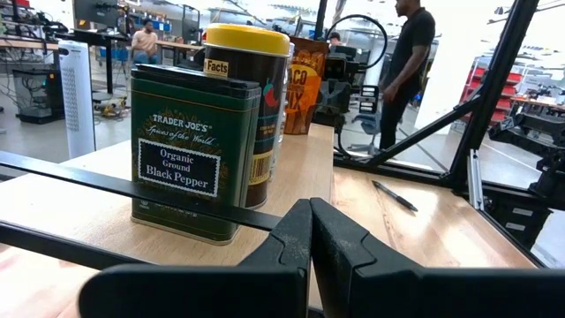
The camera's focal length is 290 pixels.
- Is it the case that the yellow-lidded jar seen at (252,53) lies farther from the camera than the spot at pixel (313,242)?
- yes
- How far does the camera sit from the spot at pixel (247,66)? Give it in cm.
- roughly 14.8 centimeters
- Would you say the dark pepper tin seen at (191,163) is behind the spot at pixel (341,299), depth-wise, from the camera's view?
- yes
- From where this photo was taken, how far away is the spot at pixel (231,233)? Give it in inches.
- roughly 5.9 inches
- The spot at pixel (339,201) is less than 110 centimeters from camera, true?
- yes
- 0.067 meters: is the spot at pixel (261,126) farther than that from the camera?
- yes
